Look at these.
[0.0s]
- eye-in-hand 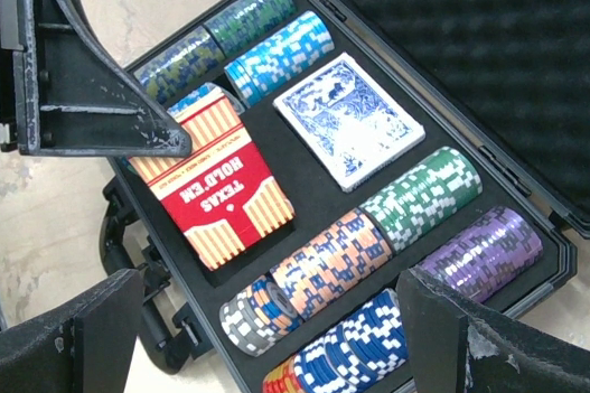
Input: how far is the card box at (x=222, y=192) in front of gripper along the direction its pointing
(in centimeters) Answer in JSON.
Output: {"result_cm": 11.7}
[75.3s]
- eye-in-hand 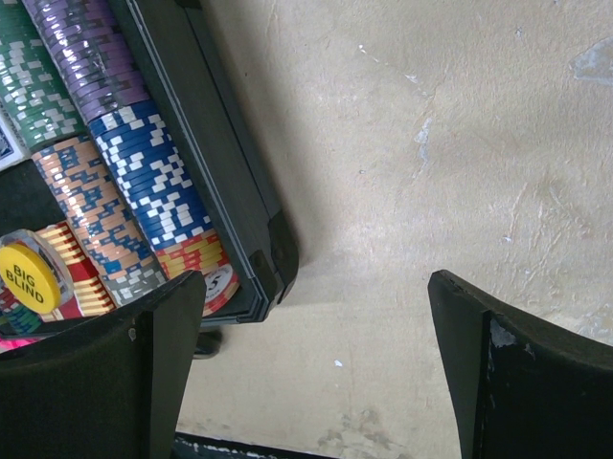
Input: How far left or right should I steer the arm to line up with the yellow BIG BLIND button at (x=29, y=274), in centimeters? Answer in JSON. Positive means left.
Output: {"left_cm": 18.0}
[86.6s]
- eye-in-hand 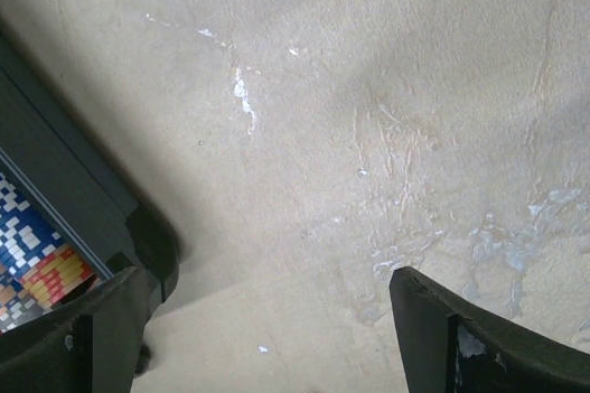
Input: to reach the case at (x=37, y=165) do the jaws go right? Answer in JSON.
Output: {"result": false}
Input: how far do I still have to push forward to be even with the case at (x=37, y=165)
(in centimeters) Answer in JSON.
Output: {"result_cm": 8.1}
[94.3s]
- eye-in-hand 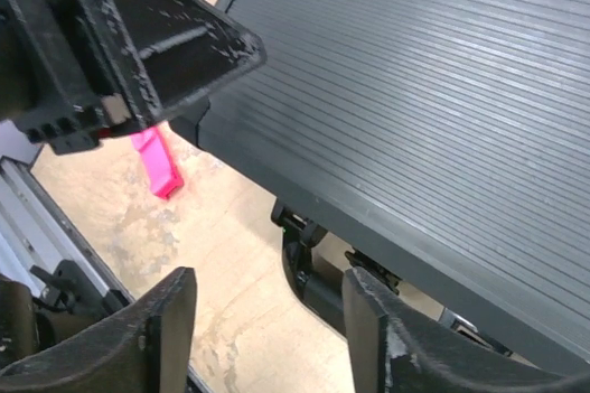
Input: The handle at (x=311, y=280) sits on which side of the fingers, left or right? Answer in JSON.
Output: {"result": "right"}
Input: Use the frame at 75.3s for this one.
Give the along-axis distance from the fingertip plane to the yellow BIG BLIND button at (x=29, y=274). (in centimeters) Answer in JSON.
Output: {"result_cm": 6.0}
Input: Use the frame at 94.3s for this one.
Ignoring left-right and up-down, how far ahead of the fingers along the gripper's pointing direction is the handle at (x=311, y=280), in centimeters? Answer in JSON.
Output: {"result_cm": 8.6}
